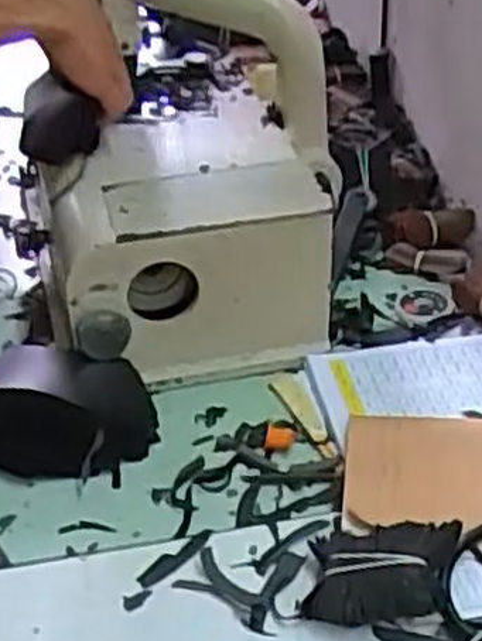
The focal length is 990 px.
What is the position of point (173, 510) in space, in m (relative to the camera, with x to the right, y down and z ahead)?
(-0.051, 0.142, 0.730)

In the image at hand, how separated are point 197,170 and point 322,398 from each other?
0.219 m

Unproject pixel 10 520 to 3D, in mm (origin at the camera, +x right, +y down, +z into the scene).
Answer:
(-172, 149, 727)

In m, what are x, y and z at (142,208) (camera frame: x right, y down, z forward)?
(-0.078, -0.087, 0.800)

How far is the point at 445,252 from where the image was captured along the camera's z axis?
0.985m

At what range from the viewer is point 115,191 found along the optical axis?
819mm

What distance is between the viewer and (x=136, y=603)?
657 millimetres

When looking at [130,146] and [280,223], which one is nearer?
[280,223]

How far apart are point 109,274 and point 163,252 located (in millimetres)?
46

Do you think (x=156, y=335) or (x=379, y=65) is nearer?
(x=156, y=335)

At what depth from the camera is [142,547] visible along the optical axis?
0.699m

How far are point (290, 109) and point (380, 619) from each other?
0.529 meters

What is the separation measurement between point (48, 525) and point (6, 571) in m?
0.052

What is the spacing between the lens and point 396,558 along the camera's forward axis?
0.635 m

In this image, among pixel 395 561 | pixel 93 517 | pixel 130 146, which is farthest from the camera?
pixel 130 146

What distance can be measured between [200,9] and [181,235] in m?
0.228

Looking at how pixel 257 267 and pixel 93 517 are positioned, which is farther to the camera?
pixel 257 267

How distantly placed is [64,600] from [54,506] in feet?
0.312

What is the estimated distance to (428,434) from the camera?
2.503ft

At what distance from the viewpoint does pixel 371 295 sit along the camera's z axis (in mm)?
947

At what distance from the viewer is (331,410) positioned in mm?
823

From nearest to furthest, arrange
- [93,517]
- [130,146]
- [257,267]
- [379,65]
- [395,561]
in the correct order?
[395,561]
[93,517]
[257,267]
[130,146]
[379,65]

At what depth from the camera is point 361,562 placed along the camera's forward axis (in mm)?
643
